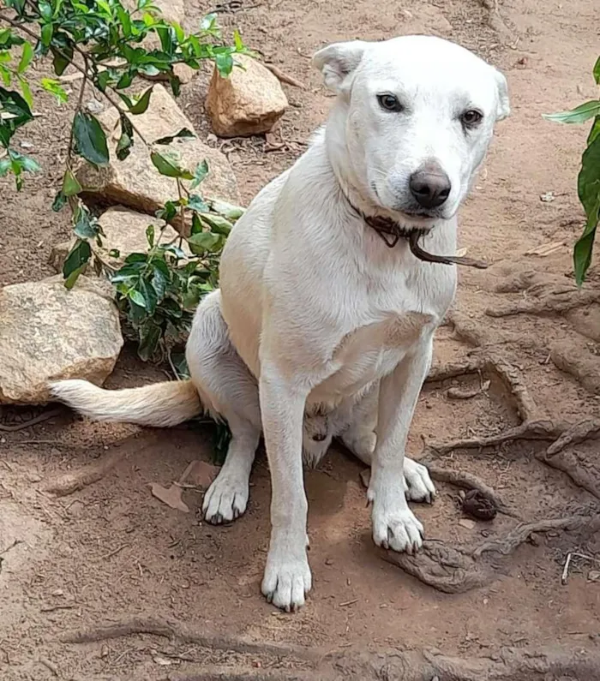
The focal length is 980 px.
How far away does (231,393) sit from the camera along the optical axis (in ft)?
11.1

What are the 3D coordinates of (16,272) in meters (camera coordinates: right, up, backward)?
(-1.21, 0.29, -4.17)

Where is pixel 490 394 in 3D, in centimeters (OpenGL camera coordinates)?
(75, -21, -382)

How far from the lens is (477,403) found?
12.4 feet

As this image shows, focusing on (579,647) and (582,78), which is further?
(582,78)

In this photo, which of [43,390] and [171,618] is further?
[43,390]

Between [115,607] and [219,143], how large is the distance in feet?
10.0

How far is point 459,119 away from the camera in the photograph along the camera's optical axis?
239 centimetres

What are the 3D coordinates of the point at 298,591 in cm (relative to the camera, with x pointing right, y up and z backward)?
(0, -76, -296)

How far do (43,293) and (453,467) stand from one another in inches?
65.7

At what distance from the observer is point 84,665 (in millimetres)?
2775

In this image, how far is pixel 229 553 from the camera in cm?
317

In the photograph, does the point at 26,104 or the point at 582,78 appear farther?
the point at 582,78

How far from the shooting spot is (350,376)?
2.87 meters

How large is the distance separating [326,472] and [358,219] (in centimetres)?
119

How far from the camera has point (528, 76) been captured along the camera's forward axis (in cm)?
612

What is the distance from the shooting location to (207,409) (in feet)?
11.5

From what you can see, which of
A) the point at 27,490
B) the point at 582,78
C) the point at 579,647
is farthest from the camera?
the point at 582,78

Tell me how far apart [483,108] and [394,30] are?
428 centimetres

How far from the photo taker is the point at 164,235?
432cm

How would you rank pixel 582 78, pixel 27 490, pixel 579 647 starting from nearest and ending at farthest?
pixel 579 647
pixel 27 490
pixel 582 78

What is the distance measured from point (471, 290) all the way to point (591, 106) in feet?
5.88

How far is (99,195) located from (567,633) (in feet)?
9.15
